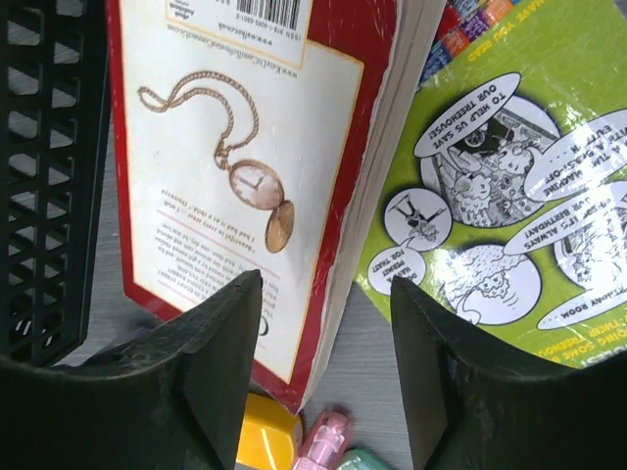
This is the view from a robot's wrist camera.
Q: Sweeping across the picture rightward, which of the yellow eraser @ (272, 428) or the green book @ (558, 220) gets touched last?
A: The green book.
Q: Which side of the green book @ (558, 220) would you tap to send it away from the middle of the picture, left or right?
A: Left.
